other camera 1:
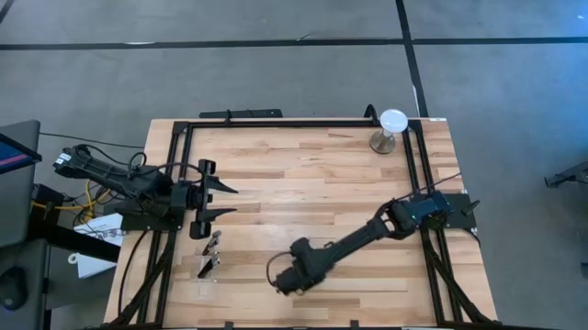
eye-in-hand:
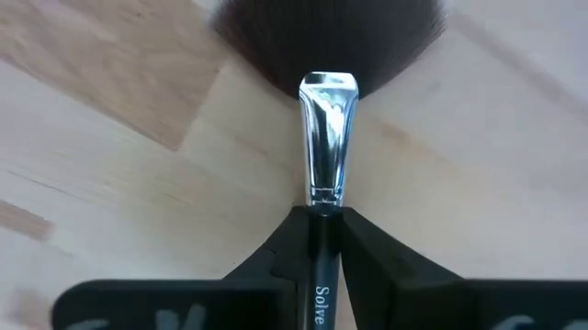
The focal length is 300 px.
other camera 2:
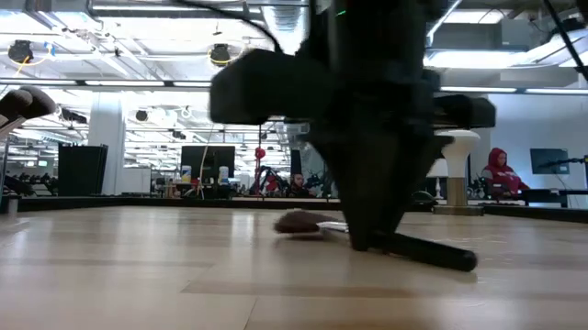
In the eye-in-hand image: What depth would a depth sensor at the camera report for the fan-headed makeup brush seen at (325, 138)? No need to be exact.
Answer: The estimated depth of the fan-headed makeup brush seen at (325, 138) from the camera is 9 cm.
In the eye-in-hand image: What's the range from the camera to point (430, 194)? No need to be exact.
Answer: As far as I can tell, point (430, 194) is 11 cm from the camera.
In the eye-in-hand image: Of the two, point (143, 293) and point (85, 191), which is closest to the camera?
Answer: In the depth comparison of point (143, 293) and point (85, 191), the closer one is point (143, 293).
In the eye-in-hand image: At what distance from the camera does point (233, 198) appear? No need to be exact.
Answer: The distance between the lens and point (233, 198) is 10 cm.
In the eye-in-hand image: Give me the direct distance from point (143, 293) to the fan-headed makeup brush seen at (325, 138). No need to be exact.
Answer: The segment joining point (143, 293) and the fan-headed makeup brush seen at (325, 138) has a length of 7 cm.
